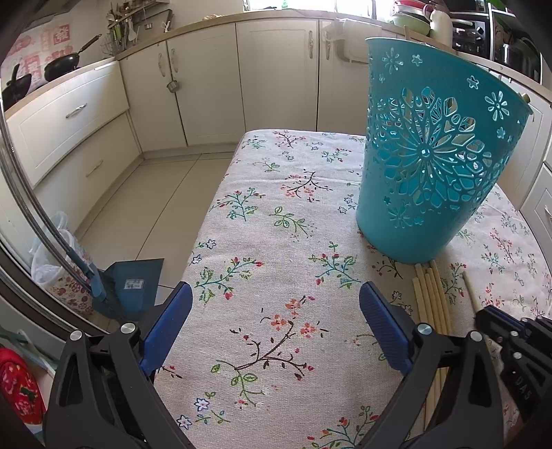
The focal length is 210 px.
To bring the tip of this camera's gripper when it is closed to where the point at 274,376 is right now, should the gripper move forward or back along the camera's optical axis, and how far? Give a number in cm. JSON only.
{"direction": "back", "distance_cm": 2.5}

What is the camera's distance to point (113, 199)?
0.96 metres

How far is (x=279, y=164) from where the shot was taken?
0.26 metres

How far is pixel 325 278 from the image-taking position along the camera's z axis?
15.5 cm

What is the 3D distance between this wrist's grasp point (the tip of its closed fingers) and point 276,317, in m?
0.03

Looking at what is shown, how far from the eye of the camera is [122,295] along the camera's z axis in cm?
55.7

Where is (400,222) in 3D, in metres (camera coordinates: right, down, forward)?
(0.092, -0.002, 0.137)

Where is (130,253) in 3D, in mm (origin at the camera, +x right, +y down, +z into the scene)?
(-581, 116, 708)

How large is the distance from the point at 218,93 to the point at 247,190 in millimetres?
953

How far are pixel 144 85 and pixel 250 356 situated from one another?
1326 millimetres

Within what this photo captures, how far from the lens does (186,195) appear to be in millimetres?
936

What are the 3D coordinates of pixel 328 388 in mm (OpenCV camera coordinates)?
(32, 99, 98)

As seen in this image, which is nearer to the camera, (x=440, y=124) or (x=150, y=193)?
(x=440, y=124)

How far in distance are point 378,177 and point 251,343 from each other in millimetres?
143

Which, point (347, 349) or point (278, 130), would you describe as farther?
point (278, 130)

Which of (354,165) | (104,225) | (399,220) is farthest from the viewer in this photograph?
(104,225)

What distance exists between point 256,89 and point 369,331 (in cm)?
106.2

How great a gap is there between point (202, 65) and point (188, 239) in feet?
2.74

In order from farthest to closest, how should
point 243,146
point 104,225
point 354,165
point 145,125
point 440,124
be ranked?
1. point 145,125
2. point 104,225
3. point 243,146
4. point 354,165
5. point 440,124

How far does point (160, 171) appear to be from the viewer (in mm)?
1112

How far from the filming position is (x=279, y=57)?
748 millimetres

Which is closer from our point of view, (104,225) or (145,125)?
(104,225)

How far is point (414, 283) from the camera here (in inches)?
5.65

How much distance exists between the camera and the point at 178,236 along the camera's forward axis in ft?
2.51

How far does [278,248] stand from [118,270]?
0.77 meters

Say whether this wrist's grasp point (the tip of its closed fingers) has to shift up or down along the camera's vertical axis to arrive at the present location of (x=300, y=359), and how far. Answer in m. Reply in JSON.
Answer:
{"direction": "down", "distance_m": 0.049}

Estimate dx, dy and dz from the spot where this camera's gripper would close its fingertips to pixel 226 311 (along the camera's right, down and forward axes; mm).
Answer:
(-33, 26, 6)
